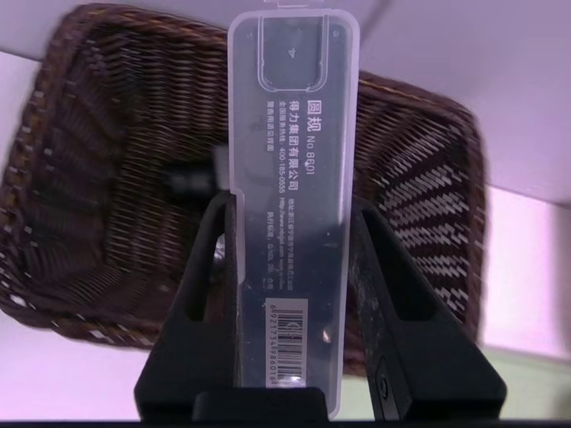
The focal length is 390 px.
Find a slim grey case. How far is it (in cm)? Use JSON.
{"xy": [290, 196], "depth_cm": 13.6}
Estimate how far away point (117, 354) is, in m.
0.29
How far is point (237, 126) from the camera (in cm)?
13.3
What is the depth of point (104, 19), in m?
0.24
